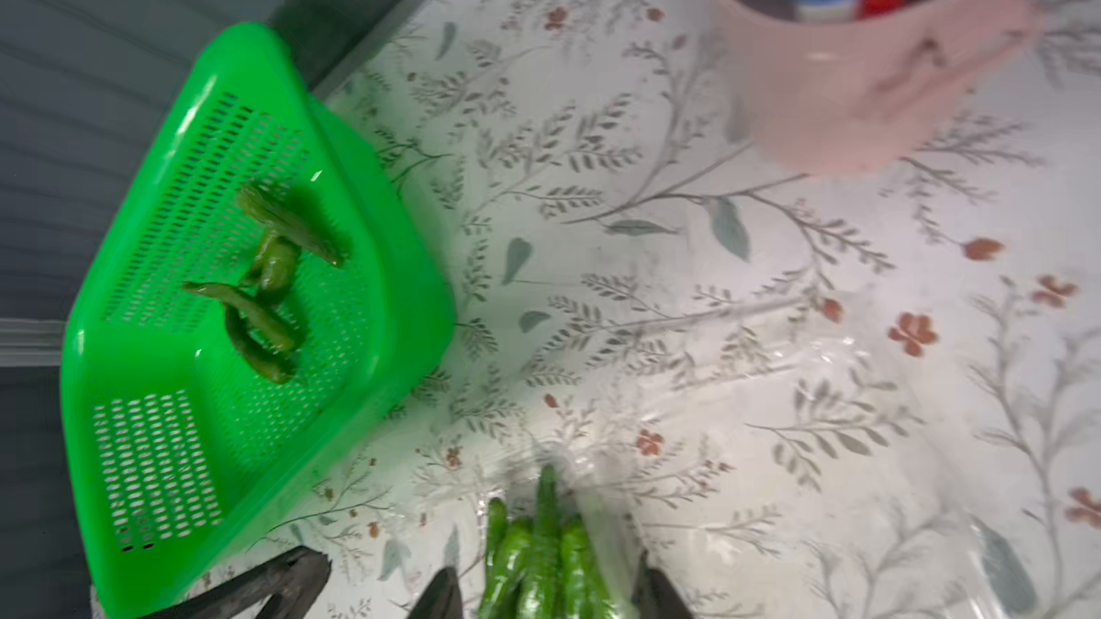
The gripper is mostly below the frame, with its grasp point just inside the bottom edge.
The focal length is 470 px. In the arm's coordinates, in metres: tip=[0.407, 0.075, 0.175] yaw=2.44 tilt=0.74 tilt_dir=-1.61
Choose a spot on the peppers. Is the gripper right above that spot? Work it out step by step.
Peppers: pixel (543, 597)
Spot straight below the gripper: (556, 594)
Gap right in the image ≈ -0.080 m
Gap up in the image ≈ -0.064 m
Image right, in the arm's axes = (cos(yaw), sin(yaw)) = (cos(2.44), sin(2.44)) = (-0.764, 0.645)
Image up, in the arm's axes = (-sin(yaw), cos(yaw)) = (-0.645, -0.764)
Move = gap right · image right + gap up · image up = -0.080 · (-0.764, 0.645) + (-0.064) · (-0.645, -0.764) = (0.102, -0.003) m
New position = tip + move = (0.407, 0.075) + (0.102, -0.003) = (0.509, 0.072) m
Distance to move = √(0.102² + (-0.003)²) = 0.102 m
Lined up (within 0.02 m)? 0.102 ≥ 0.02, so no
